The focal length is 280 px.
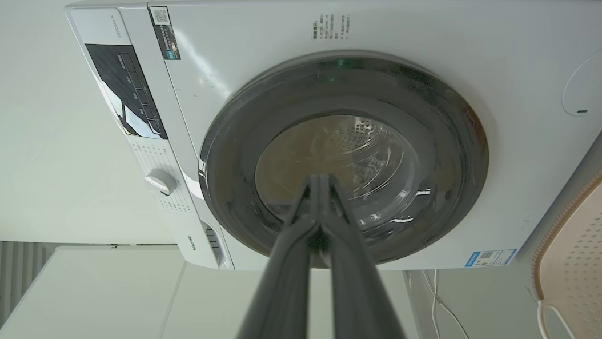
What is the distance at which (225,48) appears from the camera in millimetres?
380

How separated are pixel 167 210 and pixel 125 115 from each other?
8.71 inches

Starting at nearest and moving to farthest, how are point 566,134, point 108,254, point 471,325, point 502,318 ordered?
1. point 566,134
2. point 502,318
3. point 471,325
4. point 108,254

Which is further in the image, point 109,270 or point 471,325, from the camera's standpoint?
point 109,270

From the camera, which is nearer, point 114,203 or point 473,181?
point 473,181

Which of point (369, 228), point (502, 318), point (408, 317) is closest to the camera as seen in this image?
point (369, 228)

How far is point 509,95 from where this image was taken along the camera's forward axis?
405mm

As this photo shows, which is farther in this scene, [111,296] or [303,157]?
[111,296]

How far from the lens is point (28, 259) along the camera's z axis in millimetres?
1590

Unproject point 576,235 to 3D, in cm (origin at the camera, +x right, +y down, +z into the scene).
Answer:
(43.7, 10.6, 41.4)

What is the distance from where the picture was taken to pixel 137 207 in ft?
4.368

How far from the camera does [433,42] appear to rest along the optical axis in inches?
14.25

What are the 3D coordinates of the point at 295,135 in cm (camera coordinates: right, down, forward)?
(-1.0, -6.1, 49.7)

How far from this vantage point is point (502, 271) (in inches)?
30.32

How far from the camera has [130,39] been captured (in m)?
0.382

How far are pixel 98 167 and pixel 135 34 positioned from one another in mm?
1012

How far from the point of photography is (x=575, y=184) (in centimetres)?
51.3

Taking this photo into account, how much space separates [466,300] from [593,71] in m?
0.878

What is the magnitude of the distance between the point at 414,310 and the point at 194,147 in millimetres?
1283

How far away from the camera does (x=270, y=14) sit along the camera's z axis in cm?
35.1

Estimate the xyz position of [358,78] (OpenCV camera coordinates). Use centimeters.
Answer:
(7.4, -11.7, 35.8)

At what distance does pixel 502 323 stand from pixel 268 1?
99.6 centimetres

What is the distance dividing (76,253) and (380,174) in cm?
165.6
